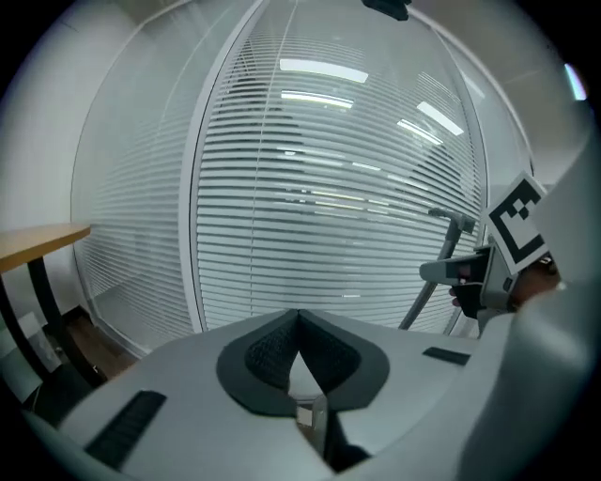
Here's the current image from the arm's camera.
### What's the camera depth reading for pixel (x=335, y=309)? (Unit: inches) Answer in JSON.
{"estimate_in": 14.0}

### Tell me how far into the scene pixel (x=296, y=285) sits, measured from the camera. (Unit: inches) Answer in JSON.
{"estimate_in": 13.2}

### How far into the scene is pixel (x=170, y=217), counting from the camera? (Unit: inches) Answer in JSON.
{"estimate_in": 11.3}

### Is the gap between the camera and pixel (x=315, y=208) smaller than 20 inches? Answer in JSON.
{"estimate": true}

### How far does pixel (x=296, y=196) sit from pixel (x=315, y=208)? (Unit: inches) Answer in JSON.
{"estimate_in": 1.9}

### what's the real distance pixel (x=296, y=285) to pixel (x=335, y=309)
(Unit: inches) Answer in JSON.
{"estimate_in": 5.2}

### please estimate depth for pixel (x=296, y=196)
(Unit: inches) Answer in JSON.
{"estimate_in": 11.7}

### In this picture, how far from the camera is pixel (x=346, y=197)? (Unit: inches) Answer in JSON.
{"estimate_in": 11.9}

